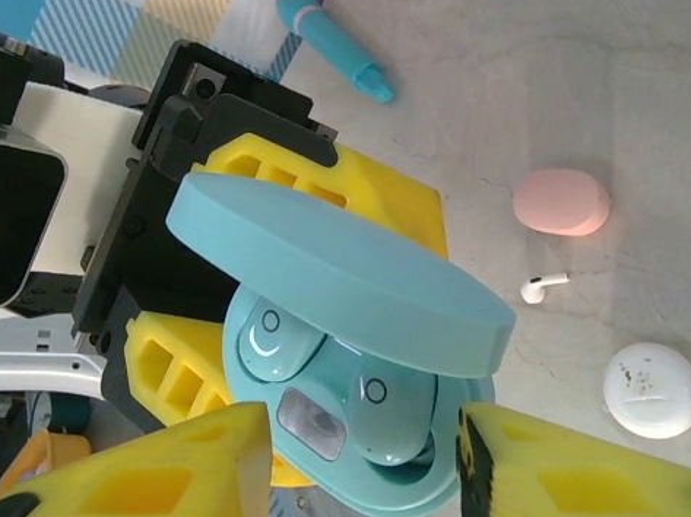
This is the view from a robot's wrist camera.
In a NumPy image array indexed as img[row, col] with row 0 at the top, is the row index of the lid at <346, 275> smaller than that of the seated earbud at <392, 399>? yes
If a radar at the camera scanned the scene, which of the white earbud at <533, 289> or the seated earbud at <392, 399> would give the longer echo delay? the white earbud
If the two vertical halves of the frame changed places, would the white earbud at <533, 289> be found to the left of the centre line? yes
Suppose a cable pulls the lid and the white earbud at <533, 289> toward the lens at the same speed. Does the lid arrive first? yes
Seen from the reverse side of a transparent slide of this photo, which side of the lid is the white earbud at <533, 289> on: right or left? left
